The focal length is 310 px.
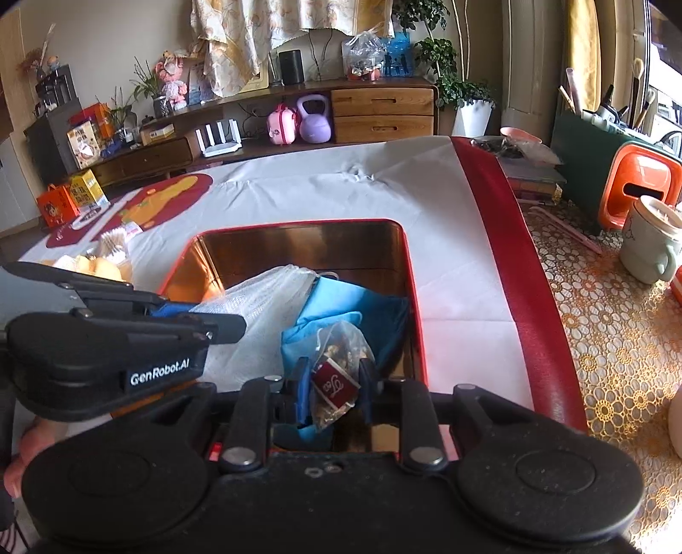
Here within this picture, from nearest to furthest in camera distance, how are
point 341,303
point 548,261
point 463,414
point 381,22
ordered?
point 463,414, point 341,303, point 548,261, point 381,22

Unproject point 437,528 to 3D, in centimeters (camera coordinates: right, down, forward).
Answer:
(1.6, 3.8, 3.8)

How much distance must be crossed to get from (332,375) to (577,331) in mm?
236

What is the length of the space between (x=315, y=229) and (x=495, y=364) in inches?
6.97

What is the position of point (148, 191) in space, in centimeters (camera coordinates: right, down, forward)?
(-37.9, -20.0, 54.6)

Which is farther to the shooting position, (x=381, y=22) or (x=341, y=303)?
(x=381, y=22)

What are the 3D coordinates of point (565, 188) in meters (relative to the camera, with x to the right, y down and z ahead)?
(0.320, -0.140, 0.337)

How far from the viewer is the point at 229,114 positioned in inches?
63.72

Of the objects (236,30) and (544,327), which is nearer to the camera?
(544,327)

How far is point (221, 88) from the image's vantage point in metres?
1.516

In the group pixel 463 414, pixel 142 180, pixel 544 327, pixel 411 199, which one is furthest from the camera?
pixel 142 180

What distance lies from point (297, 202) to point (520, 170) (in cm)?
30.9

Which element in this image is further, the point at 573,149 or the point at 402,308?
the point at 573,149

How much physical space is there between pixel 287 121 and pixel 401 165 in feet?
4.340

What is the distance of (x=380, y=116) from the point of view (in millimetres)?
1393

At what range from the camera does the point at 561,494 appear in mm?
36

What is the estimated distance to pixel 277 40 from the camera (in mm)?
1280

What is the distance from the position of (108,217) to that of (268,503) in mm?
652

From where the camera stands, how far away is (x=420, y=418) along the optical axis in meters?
0.070

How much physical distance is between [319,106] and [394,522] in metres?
1.727

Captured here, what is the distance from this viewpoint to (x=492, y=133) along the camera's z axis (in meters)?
1.489

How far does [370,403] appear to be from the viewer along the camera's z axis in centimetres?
9.4

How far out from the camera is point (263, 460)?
54 mm
